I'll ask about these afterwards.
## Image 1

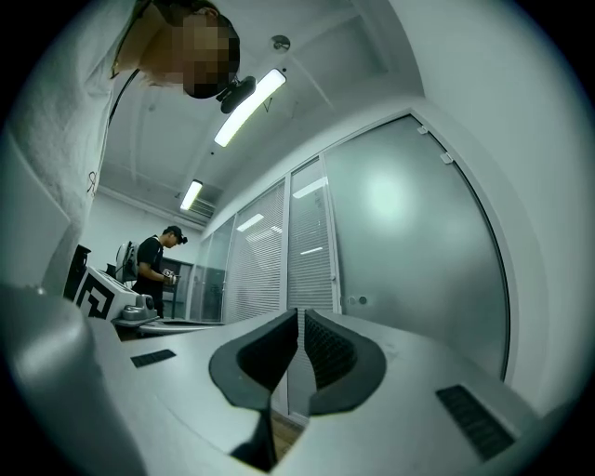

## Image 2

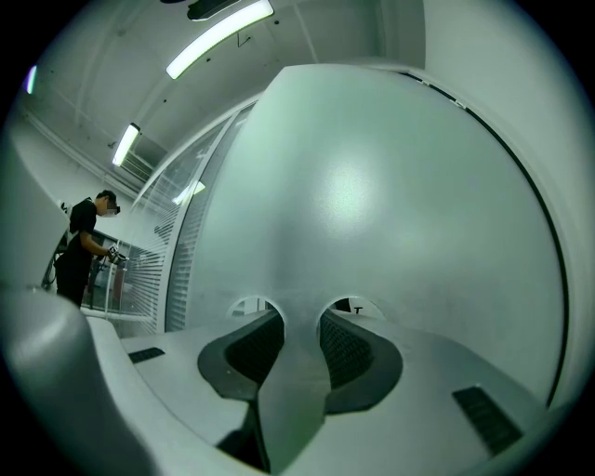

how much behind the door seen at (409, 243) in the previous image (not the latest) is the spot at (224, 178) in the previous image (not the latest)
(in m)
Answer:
Estimated 2.60m.
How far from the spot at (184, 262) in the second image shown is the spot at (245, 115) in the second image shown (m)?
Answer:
~0.97m
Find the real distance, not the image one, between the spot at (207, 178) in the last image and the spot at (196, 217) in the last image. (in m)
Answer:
About 0.21m, straight-line.
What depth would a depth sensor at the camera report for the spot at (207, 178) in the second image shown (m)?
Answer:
I'd say 0.53m.
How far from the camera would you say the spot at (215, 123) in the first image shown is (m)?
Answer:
1.84m, roughly.
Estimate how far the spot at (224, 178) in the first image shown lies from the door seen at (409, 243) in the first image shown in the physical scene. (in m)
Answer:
It's about 3.90m.
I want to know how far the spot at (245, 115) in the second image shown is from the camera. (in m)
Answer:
0.73m, roughly.
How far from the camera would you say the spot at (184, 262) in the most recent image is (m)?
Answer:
Around 0.37m.
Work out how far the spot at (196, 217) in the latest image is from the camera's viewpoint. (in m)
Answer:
That's 0.44m.
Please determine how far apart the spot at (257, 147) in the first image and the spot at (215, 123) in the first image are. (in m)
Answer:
Best guess: 0.94m.
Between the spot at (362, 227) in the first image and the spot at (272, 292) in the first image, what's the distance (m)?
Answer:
The distance is about 0.86m.
